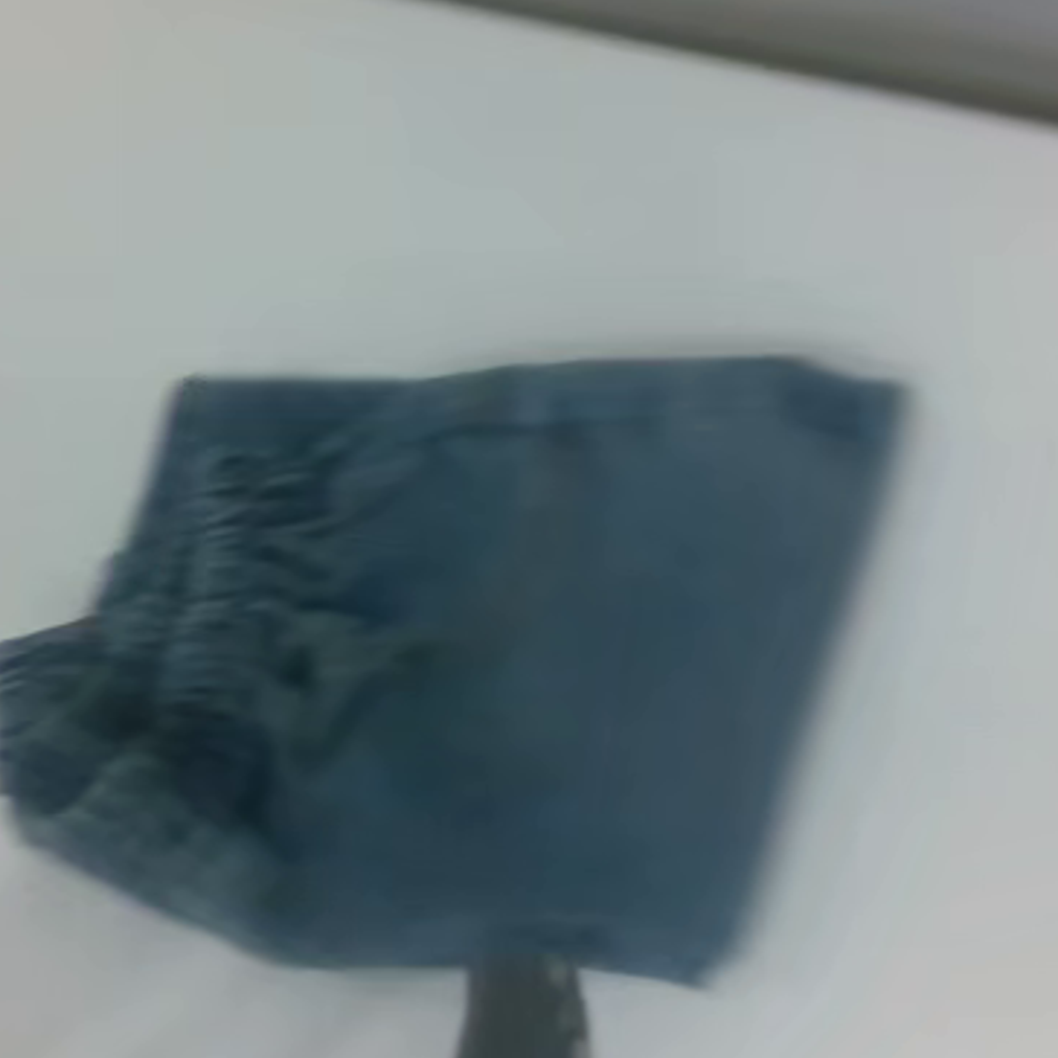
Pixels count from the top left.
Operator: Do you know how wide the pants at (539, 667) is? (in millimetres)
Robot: approx. 208 millimetres
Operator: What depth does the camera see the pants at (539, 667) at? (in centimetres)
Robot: approx. 57.7 centimetres
